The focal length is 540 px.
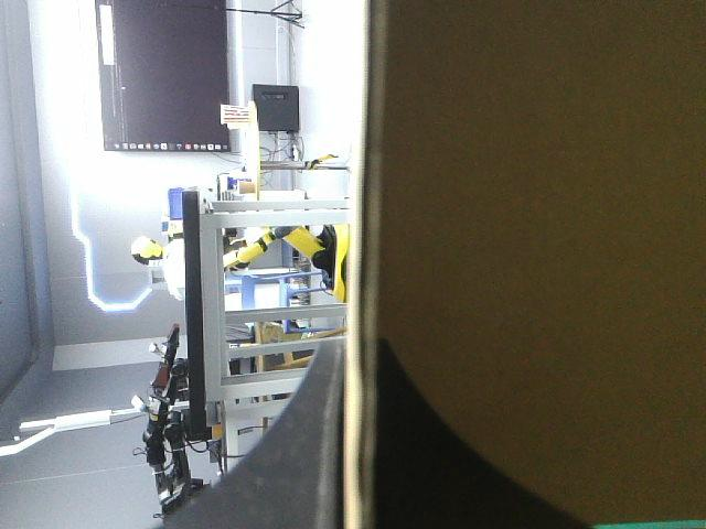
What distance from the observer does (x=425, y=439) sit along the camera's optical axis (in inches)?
3.07

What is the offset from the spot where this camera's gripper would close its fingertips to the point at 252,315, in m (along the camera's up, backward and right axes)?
(-0.358, -2.585, -0.482)

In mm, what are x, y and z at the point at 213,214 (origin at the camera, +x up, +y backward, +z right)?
(73, -1718, -426)

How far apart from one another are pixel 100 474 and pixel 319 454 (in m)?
4.64

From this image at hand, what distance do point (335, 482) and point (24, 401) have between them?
6588 mm

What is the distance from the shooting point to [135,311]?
6.52m

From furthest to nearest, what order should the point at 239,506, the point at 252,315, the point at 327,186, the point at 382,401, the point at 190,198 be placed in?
1. the point at 327,186
2. the point at 252,315
3. the point at 190,198
4. the point at 382,401
5. the point at 239,506

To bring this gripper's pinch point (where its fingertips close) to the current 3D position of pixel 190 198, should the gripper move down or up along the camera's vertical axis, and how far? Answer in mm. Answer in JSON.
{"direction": "up", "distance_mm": 151}

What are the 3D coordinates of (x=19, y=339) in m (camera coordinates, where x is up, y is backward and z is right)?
(-1.105, -5.926, -3.541)

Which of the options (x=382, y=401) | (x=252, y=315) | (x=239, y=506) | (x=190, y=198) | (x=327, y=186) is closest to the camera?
(x=239, y=506)

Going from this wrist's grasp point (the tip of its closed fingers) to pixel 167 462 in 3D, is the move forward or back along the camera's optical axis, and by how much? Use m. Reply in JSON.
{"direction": "forward", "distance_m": 1.917}

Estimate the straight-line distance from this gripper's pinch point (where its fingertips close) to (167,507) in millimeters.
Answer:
2278

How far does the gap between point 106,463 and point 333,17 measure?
3.96 meters

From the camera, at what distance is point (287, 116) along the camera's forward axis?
6.27m

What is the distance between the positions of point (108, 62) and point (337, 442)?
257.07 inches

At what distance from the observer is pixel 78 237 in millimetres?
6204

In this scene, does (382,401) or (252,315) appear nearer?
(382,401)

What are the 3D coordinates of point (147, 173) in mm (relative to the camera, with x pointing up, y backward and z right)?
(724, -6192, -2277)

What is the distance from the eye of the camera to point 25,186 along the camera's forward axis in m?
5.86

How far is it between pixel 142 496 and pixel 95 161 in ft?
12.23

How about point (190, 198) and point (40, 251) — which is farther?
point (40, 251)

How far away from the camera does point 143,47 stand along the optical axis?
5871mm

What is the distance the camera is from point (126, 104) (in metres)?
5.94

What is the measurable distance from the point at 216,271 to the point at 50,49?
5.22 metres

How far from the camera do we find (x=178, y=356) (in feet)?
8.64

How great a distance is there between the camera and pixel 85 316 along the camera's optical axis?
643.0 centimetres

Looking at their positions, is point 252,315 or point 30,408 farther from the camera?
point 30,408
